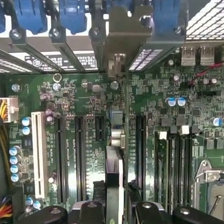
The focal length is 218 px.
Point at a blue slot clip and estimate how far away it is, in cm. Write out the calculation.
Position in the image: (72, 11)
Edge pixels: (59, 16), (85, 12)
Apparent size = sqrt((85 - 59)^2 + (16 - 12)^2) = 26 px
Actual size ≈ 1.1 cm
Depth = focal length * actual size / apparent size = 218 * 1.1 / 26 = 9.2 cm
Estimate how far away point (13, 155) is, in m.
0.216
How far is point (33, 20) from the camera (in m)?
0.096
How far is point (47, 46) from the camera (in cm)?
12.1
